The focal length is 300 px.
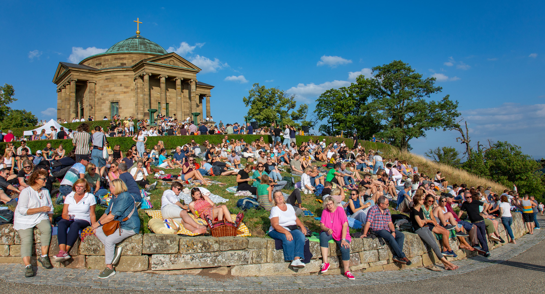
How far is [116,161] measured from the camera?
35.8ft

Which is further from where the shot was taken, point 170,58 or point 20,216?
point 170,58

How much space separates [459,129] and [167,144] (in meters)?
39.1

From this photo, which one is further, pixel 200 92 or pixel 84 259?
pixel 200 92

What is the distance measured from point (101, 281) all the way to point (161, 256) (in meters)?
0.97

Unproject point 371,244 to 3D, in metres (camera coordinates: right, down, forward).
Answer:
(2.20, 2.18, 6.70)

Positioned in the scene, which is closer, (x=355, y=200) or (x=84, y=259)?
(x=84, y=259)

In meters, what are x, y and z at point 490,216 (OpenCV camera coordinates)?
(7.79, 2.50, 10.74)

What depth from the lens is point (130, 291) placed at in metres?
4.75

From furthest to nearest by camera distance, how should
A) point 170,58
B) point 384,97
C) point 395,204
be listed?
1. point 384,97
2. point 170,58
3. point 395,204

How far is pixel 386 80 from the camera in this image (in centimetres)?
4200

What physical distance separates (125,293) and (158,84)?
1333 inches

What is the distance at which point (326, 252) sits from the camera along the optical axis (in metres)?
6.12

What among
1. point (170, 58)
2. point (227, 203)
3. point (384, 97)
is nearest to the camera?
point (227, 203)

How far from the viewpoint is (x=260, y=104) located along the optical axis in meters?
49.5

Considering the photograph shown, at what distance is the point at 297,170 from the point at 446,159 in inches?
1289

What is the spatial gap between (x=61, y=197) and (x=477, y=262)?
36.8 ft

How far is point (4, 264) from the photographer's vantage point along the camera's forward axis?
5336 millimetres

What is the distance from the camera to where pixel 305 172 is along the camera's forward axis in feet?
39.0

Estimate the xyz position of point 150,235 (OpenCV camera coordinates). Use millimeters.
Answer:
(-2243, 1636, 5531)

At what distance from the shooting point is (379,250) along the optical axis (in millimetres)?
6812

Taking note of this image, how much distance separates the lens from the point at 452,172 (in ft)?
86.2

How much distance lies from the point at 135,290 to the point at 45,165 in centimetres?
709
